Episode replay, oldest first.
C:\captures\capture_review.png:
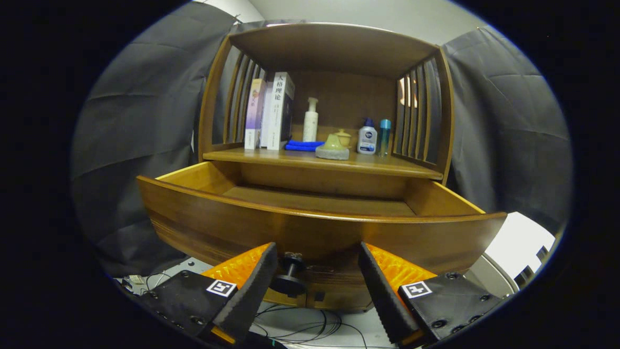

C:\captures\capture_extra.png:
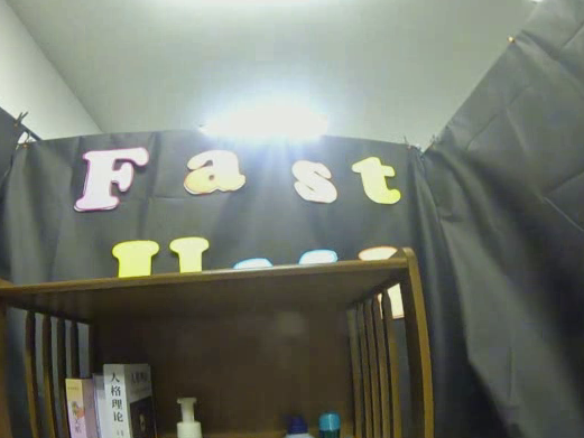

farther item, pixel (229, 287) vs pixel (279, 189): pixel (279, 189)
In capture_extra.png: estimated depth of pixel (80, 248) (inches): 44.3
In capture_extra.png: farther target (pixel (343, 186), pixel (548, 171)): pixel (343, 186)
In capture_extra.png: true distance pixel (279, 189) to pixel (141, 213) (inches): 21.6
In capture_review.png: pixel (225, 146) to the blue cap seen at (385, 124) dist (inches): 18.8
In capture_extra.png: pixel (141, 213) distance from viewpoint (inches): 50.1
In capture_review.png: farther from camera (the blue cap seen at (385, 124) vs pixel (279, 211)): blue cap seen at (385, 124)
